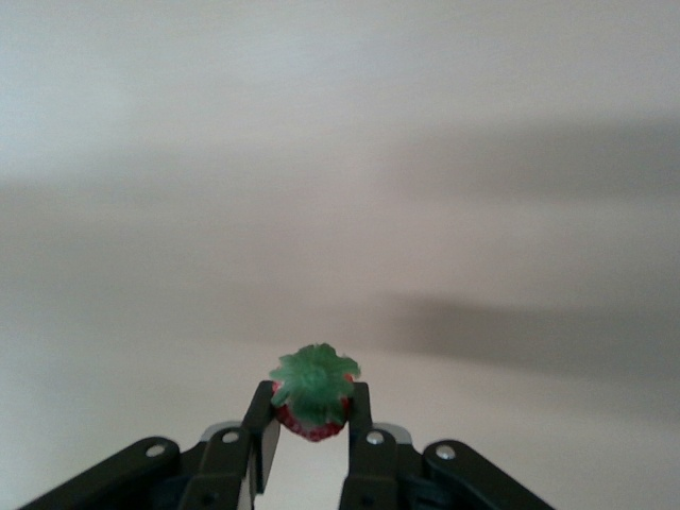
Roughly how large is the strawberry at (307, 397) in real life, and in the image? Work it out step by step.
Physical size ≈ 2.9 cm
Endpoints: (288, 429), (335, 354)
Size in pixels = √((335 − 288)² + (429 − 354)²) = 89 px
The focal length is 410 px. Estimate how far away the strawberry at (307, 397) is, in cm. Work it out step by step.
Distance = focal length × physical size / size in pixels = 410 × 2.9 / 89 = 13.4 cm
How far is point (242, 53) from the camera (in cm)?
20.0
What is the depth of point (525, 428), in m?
0.23
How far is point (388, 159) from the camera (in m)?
0.20
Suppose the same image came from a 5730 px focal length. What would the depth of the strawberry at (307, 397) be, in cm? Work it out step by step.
Distance = focal length × physical size / size in pixels = 5730 × 2.9 / 89 = 186.7 cm
